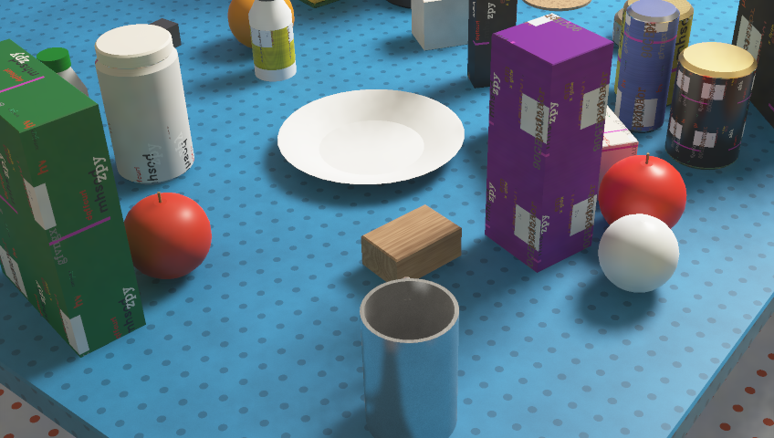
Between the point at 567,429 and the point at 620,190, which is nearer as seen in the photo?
the point at 567,429

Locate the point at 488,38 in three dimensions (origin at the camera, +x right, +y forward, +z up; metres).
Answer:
(0.115, 1.145, 0.204)

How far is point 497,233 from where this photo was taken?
0.923 metres

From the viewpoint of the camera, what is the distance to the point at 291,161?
1.021 m

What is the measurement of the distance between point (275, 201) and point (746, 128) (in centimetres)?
51.2

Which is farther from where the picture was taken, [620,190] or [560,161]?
[620,190]

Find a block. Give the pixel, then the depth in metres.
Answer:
[412, 245], 0.877 metres

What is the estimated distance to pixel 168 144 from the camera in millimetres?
1005

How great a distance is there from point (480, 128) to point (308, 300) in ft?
1.097

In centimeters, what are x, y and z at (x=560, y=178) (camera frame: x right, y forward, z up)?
(14.6, 84.9, 3.4)

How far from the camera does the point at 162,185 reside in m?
1.027

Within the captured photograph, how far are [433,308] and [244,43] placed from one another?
636 mm

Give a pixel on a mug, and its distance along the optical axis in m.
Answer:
[407,368], 0.682 m

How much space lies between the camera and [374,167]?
3.402 feet

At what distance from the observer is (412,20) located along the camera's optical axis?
1.294 metres

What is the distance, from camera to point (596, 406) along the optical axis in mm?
761

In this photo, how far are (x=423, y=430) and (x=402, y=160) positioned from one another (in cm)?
39.1

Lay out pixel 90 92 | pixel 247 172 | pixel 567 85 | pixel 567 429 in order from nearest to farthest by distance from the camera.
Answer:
pixel 567 429 → pixel 567 85 → pixel 247 172 → pixel 90 92

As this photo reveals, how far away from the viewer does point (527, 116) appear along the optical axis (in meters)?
0.825
